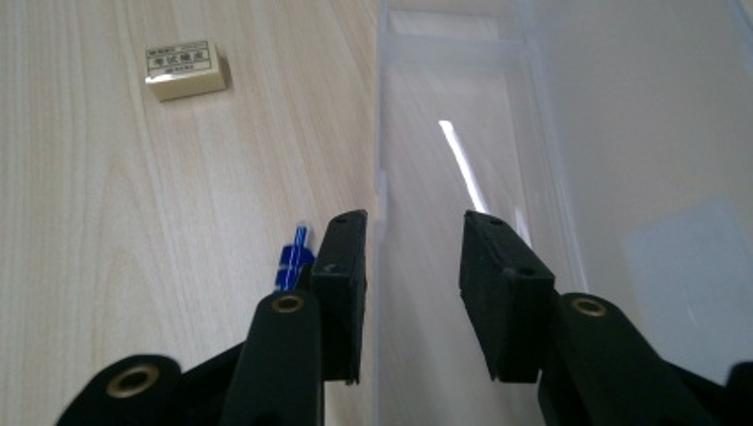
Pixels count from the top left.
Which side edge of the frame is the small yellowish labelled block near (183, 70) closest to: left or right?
Left

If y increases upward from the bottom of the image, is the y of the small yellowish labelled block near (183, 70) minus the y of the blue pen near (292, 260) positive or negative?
Positive

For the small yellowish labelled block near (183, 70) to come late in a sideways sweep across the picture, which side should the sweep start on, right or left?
Right

